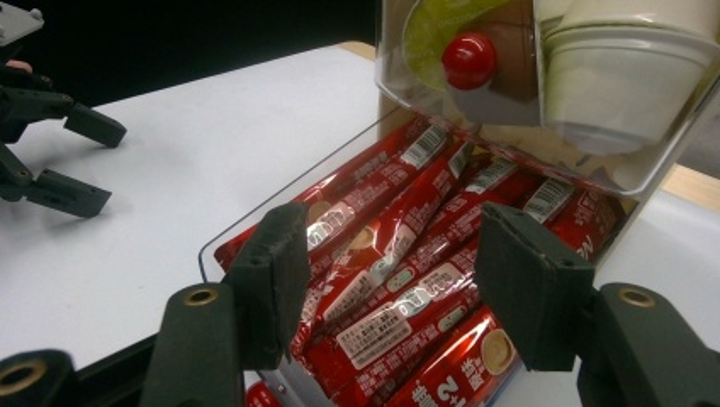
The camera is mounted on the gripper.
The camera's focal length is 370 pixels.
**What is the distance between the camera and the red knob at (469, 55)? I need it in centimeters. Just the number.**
11.4

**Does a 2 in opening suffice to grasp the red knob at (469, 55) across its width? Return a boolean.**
true

